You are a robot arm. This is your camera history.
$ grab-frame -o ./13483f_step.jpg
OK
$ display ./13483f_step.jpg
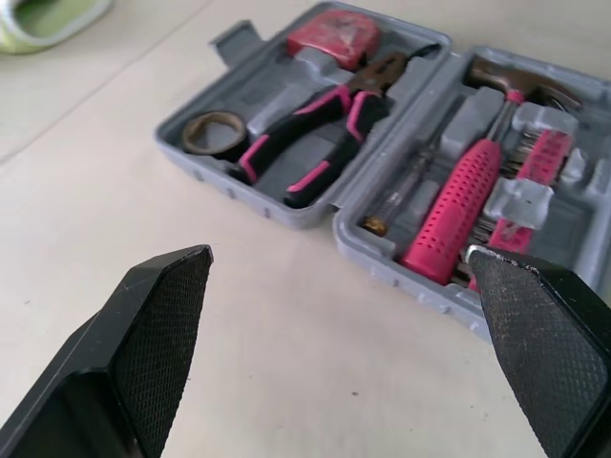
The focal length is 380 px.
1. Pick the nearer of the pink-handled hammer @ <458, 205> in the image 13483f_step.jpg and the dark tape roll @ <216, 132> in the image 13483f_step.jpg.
The pink-handled hammer is the nearer one.
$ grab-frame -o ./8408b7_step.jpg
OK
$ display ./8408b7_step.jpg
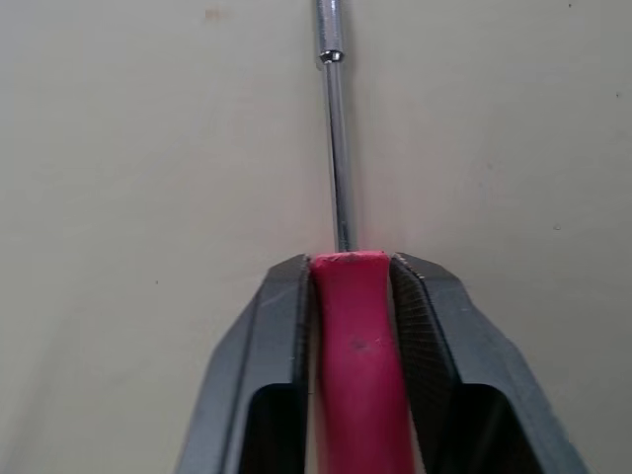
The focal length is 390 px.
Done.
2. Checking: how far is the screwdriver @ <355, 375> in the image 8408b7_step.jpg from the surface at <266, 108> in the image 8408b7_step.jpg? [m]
Somewhere around 0.074 meters.
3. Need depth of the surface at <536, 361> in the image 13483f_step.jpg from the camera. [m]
That's 0.073 meters.
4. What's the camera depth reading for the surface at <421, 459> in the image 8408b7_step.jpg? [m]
I'd estimate 0.082 meters.
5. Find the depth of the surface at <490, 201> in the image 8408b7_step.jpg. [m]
Its depth is about 0.104 meters.
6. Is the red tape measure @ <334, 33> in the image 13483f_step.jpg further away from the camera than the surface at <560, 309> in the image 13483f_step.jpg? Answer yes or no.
yes
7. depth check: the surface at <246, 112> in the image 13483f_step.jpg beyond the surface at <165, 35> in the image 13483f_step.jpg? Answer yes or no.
no
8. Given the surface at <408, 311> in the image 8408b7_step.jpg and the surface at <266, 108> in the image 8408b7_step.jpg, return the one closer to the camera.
The surface at <408, 311> in the image 8408b7_step.jpg is in front.
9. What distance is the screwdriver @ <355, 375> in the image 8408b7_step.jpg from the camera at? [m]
0.085 meters from the camera.
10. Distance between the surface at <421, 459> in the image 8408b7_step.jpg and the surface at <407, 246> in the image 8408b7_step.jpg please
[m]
Best guess: 0.049 meters.
